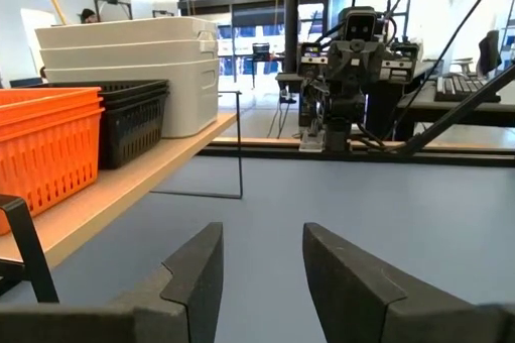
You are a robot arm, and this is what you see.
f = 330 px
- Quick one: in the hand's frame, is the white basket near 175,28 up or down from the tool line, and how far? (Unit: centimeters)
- It's 9.3 centimeters up.
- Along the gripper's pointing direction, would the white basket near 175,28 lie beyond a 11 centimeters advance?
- Yes
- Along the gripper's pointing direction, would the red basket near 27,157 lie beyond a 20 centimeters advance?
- No
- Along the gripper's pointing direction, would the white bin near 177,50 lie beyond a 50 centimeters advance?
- No
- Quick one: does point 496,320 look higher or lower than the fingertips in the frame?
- In the frame, point 496,320 appears lower than the fingertips.
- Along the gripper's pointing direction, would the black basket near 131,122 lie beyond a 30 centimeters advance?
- No
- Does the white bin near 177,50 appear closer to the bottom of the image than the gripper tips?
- No.
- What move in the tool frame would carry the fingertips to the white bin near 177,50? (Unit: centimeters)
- You'd move 7.1 centimeters left, 7.1 centimeters up and 28.0 centimeters forward.
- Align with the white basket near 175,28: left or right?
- Looks like left.
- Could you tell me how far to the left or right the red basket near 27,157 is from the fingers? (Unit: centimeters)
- Roughly 13.3 centimeters left.
